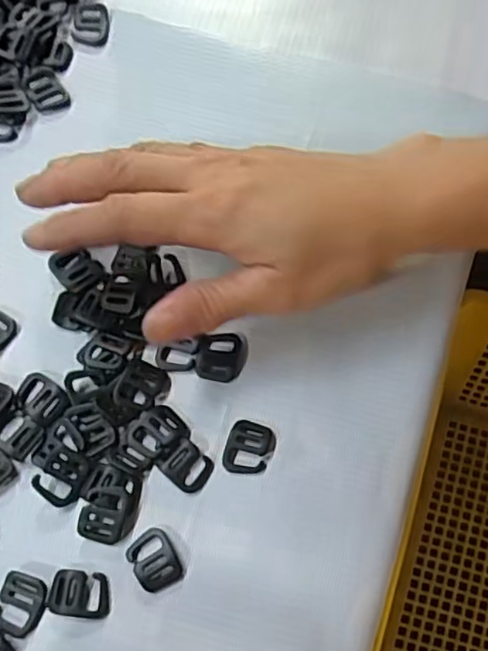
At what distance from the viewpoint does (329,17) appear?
37.0 cm

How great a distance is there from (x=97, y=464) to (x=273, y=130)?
0.191 metres

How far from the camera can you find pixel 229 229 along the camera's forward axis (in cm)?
24.4

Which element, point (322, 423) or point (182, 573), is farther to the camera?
point (322, 423)

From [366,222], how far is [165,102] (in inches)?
6.06

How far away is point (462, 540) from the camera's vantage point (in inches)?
14.36

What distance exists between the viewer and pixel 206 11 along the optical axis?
378 millimetres

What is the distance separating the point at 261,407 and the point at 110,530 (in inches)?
3.20

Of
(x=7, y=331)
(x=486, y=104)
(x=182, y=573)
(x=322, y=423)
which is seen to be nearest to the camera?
(x=182, y=573)

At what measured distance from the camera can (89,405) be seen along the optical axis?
26.7cm

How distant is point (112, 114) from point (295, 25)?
0.369 ft

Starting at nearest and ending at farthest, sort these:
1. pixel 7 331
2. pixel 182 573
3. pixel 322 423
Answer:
pixel 182 573 < pixel 322 423 < pixel 7 331

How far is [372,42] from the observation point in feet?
1.177

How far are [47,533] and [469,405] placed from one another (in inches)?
11.33

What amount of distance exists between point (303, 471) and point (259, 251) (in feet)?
0.298

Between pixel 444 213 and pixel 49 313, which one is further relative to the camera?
pixel 49 313

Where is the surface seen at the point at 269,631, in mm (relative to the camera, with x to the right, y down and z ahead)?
(10, 122, 222)

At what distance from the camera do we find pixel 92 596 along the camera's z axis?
23.3 cm

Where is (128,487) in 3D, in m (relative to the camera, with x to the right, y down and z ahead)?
(-0.048, 0.069, 0.252)

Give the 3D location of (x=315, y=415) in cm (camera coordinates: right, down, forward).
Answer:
(3.2, 4.1, 26.2)

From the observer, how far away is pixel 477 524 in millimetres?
369

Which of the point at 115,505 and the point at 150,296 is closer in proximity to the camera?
the point at 115,505

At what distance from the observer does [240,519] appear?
0.797 ft
